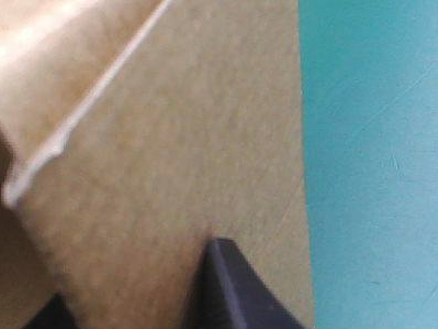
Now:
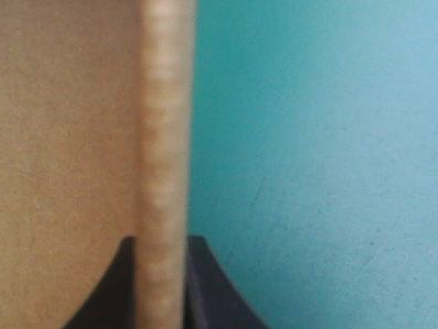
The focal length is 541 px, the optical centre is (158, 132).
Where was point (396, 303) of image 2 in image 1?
[414, 116]
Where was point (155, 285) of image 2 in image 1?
moved
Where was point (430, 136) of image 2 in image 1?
out of view
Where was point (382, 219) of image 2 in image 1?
[405, 47]
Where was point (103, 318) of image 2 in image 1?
on the gripper
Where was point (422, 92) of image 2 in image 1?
out of view
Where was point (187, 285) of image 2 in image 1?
on the gripper
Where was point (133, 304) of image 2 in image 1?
on the gripper
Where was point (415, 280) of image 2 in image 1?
out of view
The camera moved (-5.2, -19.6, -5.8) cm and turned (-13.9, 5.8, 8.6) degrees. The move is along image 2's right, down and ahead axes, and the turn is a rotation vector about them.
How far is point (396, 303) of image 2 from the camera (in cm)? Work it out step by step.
Same point in image 1: (414, 116)
Lens distortion: small
Corrected for the turn = (414, 116) rotated by (13.9, -5.8, -8.6) degrees = (345, -50)
Parallax in y = -50 − 303 = -353 px
Pixels from centre = -50 − 132 = -182 px
Depth = (focal length × move down − pixels from centre × move ahead) ÷ parallax = (541 × (-19.6) − (-182) × (-5.8)) ÷ (-353) = (-10603.6 − 1055.6) ÷ (-353) = -11659.2 ÷ (-353) = 33.0 cm
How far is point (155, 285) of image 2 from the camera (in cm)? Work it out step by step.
Same point in image 1: it moved, so can't triangulate
Estimated depth ≈ 8.0 cm
